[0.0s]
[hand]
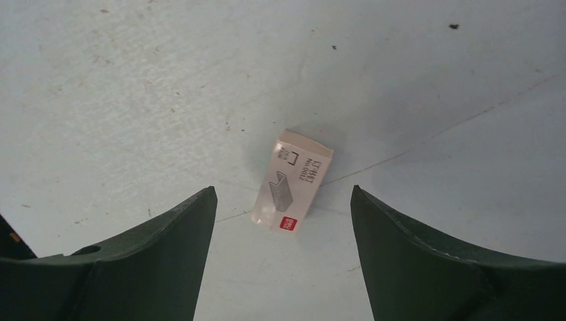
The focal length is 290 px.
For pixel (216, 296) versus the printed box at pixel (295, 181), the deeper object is pixel (216, 296).
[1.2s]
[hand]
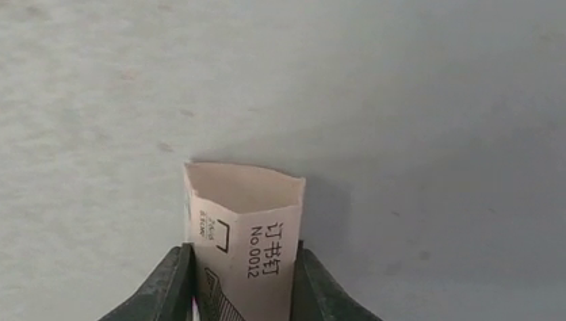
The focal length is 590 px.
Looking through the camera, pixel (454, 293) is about 15 centimetres away.
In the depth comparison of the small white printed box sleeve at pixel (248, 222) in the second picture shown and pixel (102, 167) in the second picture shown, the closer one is the small white printed box sleeve at pixel (248, 222) in the second picture shown.
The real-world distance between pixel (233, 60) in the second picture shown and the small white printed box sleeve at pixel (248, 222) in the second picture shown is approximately 4 centimetres.
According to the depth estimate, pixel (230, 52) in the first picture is 15 centimetres from the camera.
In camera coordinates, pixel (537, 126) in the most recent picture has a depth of 14 centimetres.
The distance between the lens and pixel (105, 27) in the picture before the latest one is 15 centimetres.
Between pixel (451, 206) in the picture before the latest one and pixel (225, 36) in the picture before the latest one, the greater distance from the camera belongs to pixel (451, 206) in the picture before the latest one.
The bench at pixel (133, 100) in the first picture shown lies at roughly 17 centimetres from the camera.
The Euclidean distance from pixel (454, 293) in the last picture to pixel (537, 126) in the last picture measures 5 centimetres.
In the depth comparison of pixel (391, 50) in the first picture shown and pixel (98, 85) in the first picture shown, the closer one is pixel (391, 50) in the first picture shown.
